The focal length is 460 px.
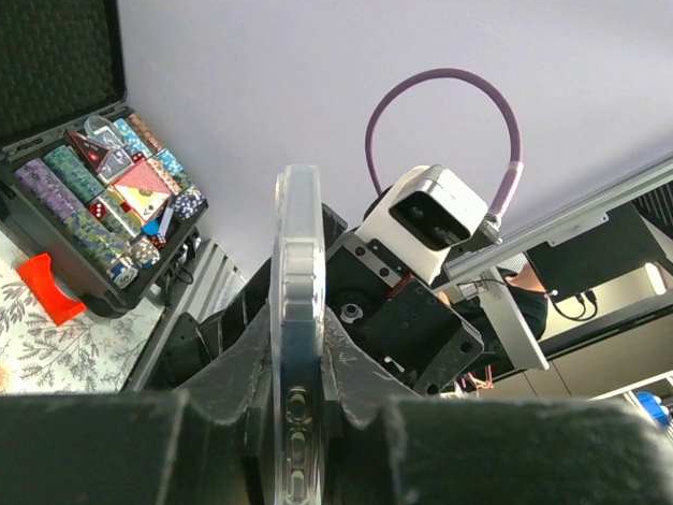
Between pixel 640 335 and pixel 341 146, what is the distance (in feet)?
14.754

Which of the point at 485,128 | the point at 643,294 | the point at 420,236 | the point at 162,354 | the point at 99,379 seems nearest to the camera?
the point at 420,236

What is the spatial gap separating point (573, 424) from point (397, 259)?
10.36 inches

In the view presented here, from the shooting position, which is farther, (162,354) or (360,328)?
(162,354)

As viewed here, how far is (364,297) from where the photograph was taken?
298 millimetres

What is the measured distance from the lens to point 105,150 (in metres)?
0.592

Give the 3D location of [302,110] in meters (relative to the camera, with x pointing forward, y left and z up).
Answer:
(0.748, 0.057, 0.231)

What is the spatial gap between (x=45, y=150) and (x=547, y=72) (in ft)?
2.299

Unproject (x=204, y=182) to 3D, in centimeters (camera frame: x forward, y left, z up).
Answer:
(81.1, 23.6, 12.6)

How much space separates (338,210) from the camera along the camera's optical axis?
2.737 feet

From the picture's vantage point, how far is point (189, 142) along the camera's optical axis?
0.775 m

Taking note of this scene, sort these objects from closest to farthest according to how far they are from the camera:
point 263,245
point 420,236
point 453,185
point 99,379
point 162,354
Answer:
point 453,185, point 420,236, point 99,379, point 162,354, point 263,245

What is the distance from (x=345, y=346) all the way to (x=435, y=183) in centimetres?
17.9

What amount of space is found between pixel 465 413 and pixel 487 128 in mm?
787

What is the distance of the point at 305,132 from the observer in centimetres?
76.6

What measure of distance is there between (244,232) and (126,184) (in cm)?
29.6

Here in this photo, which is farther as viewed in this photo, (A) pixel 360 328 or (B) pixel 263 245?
(B) pixel 263 245

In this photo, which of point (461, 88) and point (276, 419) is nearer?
point (276, 419)

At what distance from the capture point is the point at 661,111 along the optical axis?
0.741m

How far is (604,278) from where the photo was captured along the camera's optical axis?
93.5 centimetres

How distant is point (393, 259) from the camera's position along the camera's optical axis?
0.969ft

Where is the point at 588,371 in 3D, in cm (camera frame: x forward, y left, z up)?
(422.4, -223.7, -105.6)

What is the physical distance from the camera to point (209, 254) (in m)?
0.826
